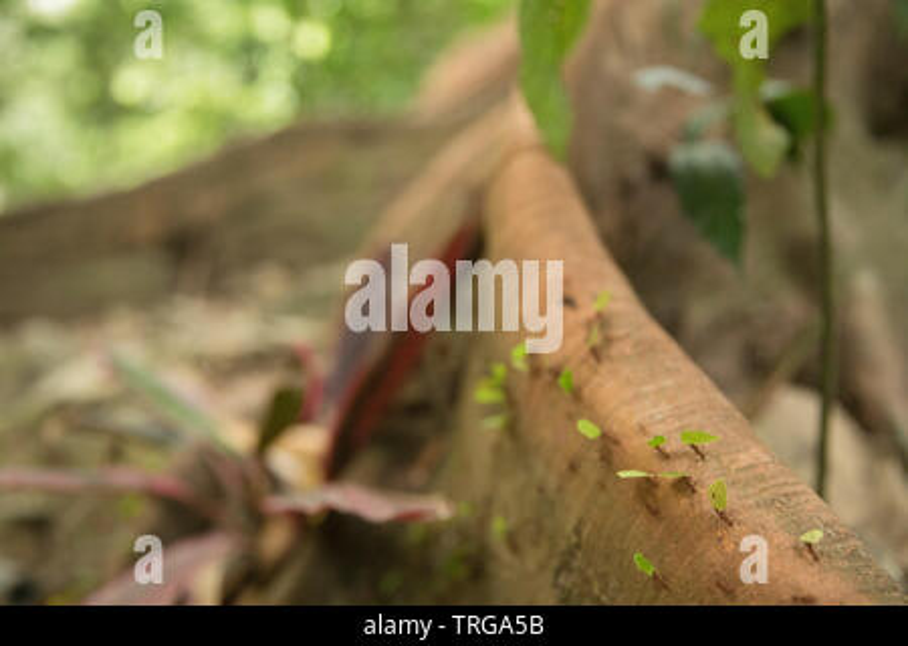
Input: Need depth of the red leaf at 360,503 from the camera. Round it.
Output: 39 inches
